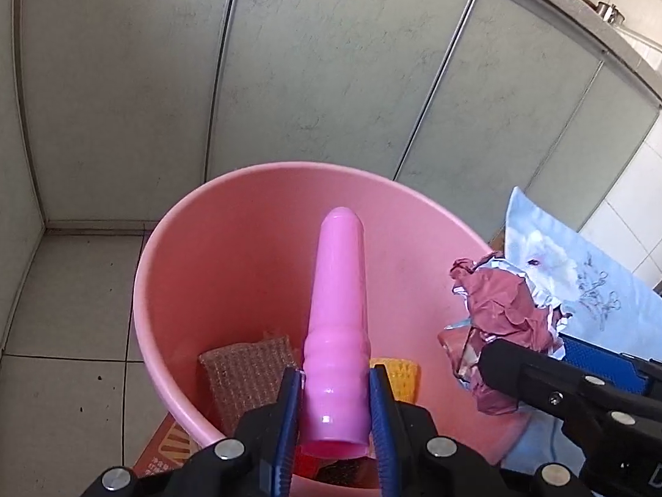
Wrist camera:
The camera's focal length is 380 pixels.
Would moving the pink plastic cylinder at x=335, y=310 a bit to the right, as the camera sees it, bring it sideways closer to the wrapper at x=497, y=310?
Yes
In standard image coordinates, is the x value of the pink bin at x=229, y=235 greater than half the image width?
No
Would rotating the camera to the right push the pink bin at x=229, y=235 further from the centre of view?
Yes
